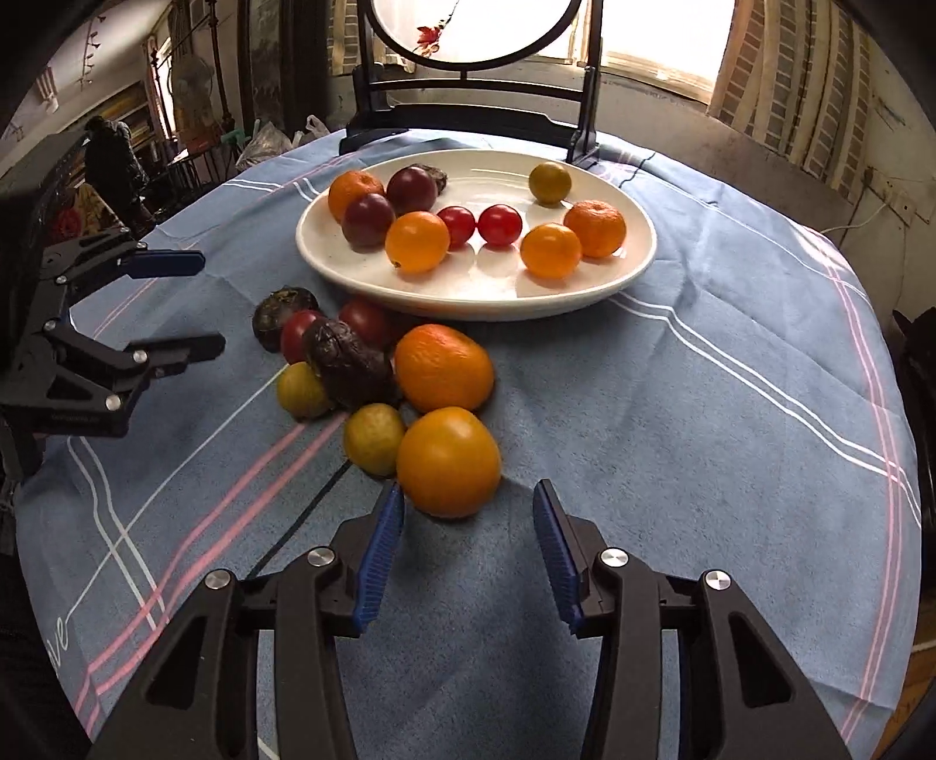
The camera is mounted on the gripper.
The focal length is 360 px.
the smooth orange at pixel x=446, y=455 measured width: 0.036 metres
foreground pick, the tangerine at pixel x=599, y=225 vs the smooth orange at pixel x=446, y=455: The smooth orange
depth reading for the black stand at pixel x=378, y=120: 0.434 metres
the white plate at pixel x=485, y=283 distance from viewpoint: 0.208 metres
